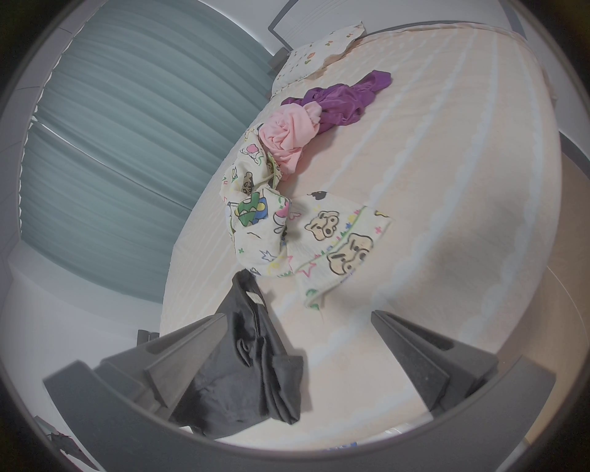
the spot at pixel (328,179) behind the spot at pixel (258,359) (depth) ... 8 cm
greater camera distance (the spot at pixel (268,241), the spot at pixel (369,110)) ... The spot at pixel (369,110)
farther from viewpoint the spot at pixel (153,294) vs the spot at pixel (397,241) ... The spot at pixel (153,294)
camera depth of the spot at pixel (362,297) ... 14 cm
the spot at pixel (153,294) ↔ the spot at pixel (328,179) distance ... 276 cm
